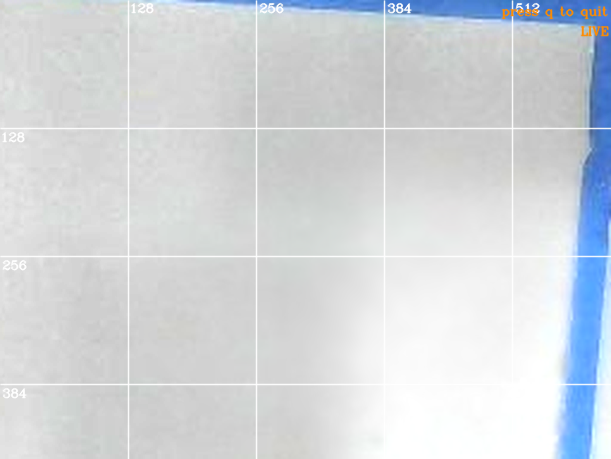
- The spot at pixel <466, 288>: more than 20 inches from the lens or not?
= No
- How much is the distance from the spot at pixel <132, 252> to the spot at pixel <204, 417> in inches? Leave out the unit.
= 2.3
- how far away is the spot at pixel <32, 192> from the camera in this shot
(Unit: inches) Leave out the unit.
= 14.3
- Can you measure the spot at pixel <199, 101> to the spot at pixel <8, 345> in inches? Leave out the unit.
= 3.9
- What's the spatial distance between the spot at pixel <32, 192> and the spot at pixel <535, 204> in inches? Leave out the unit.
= 6.3
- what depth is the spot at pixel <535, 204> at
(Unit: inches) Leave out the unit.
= 13.5
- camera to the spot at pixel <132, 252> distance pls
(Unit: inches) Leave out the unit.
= 14.1
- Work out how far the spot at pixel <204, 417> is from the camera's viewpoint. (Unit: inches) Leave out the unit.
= 13.9
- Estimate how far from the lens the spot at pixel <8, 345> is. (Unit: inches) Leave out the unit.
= 14.2
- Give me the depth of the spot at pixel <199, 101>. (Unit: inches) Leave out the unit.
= 14.1
